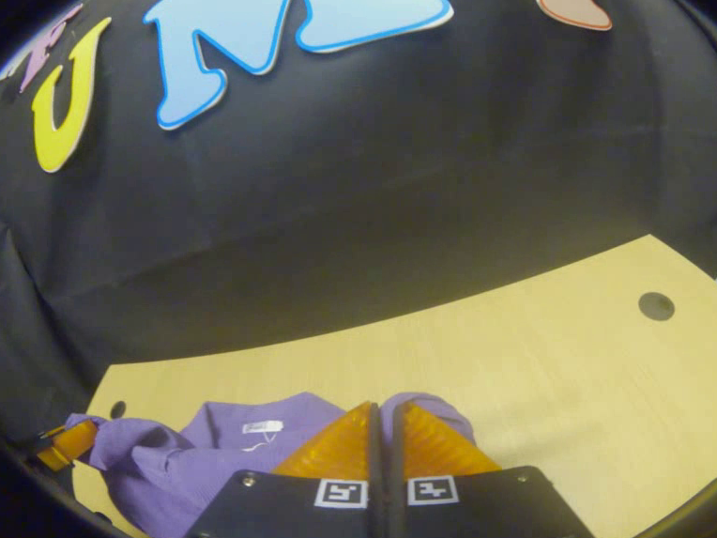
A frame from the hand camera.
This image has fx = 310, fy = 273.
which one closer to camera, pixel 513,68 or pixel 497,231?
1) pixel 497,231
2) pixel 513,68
2
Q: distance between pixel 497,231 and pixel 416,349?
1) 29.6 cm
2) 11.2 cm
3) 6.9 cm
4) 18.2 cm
4
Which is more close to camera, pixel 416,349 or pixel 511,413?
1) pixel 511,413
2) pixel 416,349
1
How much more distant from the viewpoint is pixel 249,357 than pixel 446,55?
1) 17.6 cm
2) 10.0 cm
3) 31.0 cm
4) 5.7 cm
1
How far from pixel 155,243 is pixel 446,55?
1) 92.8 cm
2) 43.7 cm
2
